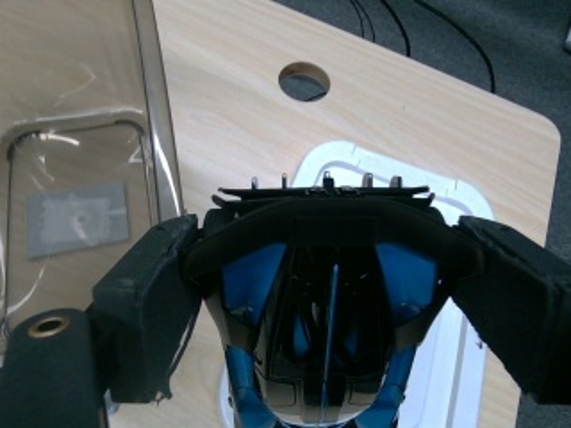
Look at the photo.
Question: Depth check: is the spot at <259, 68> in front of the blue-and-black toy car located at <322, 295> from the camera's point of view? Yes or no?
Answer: no

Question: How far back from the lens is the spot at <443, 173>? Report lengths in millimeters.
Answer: approximately 339 mm

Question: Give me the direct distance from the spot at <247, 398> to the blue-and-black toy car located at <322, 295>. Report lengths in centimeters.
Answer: approximately 3.2 cm

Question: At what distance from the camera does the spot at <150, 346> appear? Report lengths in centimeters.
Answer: approximately 7.0 cm

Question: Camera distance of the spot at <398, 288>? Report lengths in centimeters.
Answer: approximately 8.7 cm

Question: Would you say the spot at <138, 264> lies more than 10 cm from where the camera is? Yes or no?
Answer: no

